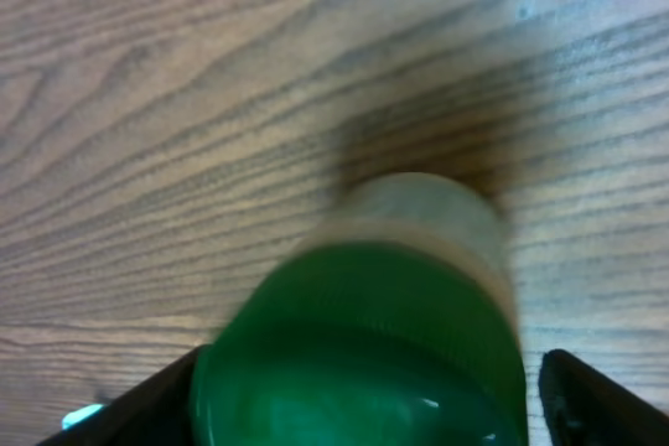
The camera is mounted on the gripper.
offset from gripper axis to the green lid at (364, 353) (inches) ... left 0.2; up 0.9
